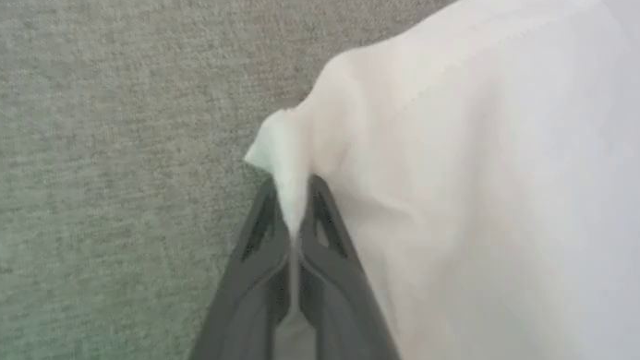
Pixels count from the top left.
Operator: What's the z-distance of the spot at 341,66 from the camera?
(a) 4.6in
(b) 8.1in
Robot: a
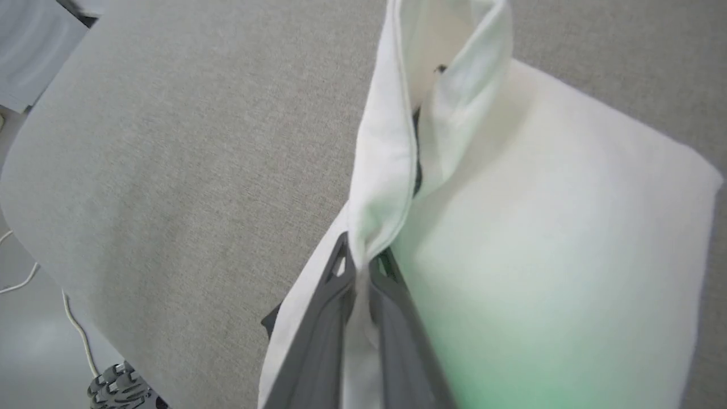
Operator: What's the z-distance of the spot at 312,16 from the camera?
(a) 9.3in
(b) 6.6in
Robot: a
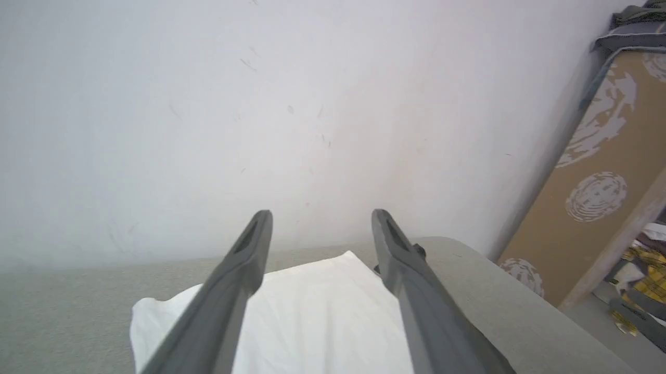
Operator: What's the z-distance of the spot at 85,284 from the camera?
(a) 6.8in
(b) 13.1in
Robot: b
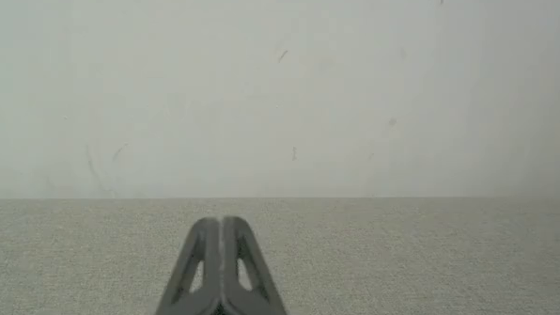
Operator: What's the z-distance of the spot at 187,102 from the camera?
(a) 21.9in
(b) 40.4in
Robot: a
